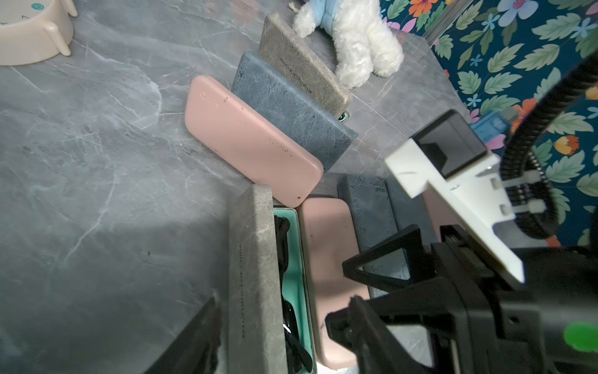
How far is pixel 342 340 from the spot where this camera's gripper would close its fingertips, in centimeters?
6.7

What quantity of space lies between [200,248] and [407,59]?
2.209 ft

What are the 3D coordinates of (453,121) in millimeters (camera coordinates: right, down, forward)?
(95, -37, 122)

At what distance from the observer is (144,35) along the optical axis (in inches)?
12.06

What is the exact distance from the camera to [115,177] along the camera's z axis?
22.2 centimetres

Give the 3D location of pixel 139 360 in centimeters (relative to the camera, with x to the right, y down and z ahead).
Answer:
(-12.6, 13.5, 17.5)

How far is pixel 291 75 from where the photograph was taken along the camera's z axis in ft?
1.003

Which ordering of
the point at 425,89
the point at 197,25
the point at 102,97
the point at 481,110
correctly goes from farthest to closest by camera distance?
the point at 481,110 → the point at 425,89 → the point at 197,25 → the point at 102,97

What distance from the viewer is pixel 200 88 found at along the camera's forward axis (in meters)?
0.214

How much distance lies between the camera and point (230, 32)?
371mm

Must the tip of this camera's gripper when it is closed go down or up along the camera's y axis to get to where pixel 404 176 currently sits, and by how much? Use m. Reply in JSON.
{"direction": "up", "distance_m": 0.057}

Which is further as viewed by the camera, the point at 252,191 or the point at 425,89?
the point at 425,89

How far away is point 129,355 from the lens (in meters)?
0.174

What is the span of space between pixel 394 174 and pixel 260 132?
134 mm

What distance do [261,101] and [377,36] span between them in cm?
31.9

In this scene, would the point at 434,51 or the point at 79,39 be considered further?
the point at 434,51

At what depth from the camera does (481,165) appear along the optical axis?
12.1 cm

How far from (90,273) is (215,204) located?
120mm

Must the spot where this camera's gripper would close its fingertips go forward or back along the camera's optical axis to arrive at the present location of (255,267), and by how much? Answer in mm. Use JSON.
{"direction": "forward", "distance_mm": 67}

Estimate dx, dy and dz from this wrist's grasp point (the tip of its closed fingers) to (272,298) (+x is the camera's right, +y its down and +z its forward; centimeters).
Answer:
(-1.2, 2.4, 5.6)

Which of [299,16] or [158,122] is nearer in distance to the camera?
[158,122]

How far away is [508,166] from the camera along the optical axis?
11.7cm

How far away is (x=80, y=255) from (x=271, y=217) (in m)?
0.176

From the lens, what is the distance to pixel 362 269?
21.4 centimetres

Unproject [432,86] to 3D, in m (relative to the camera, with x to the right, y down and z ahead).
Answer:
(0.377, -0.251, 0.553)

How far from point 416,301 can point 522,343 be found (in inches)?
1.76

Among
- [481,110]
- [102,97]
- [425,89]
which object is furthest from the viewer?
[481,110]
